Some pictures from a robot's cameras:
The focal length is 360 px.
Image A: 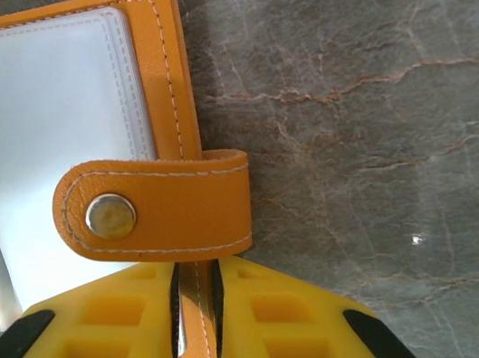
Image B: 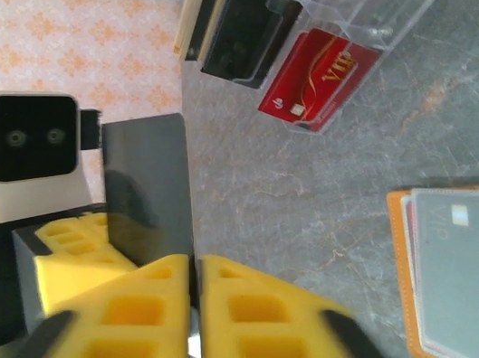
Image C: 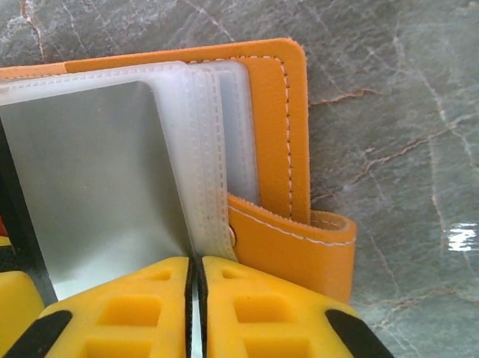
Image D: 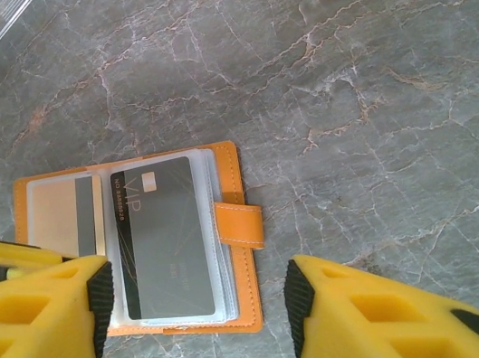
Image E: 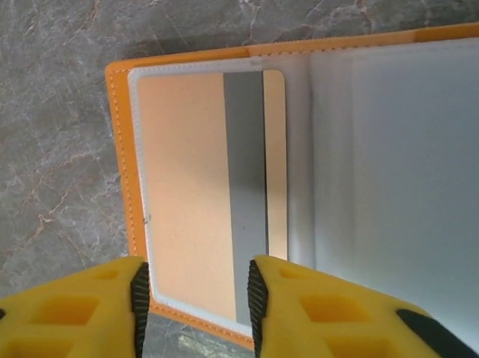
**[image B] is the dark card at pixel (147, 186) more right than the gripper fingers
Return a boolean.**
false

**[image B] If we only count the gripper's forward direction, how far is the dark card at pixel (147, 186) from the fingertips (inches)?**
0.9 inches

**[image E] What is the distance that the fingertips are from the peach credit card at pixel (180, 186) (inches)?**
1.4 inches

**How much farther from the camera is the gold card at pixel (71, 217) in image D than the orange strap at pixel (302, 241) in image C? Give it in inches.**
6.0 inches

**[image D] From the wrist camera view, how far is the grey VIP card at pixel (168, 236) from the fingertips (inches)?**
4.3 inches

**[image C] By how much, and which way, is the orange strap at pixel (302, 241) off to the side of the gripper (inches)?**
0.8 inches to the right

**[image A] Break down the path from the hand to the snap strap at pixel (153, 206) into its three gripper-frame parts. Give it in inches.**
0.3 inches to the left, then 1.2 inches up, then 0.6 inches back

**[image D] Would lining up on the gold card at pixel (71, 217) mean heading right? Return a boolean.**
false

